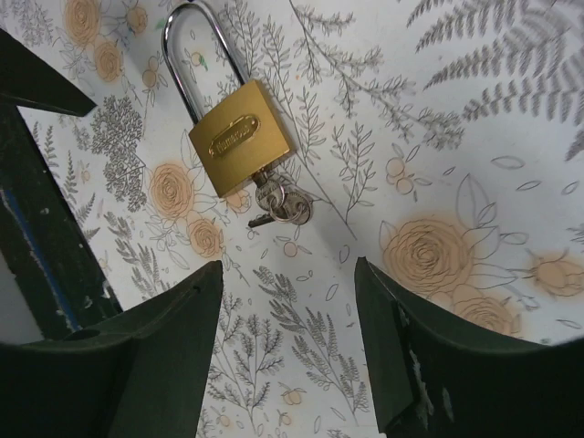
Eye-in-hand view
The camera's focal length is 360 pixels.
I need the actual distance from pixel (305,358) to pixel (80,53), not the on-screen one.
~27.3 cm.

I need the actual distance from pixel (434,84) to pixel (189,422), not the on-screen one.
~16.8 cm.

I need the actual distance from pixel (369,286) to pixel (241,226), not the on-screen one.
~12.2 cm.

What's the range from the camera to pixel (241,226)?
~22.8 cm.

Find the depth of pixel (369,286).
~12.4 cm.

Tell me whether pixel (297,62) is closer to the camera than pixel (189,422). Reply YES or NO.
NO.

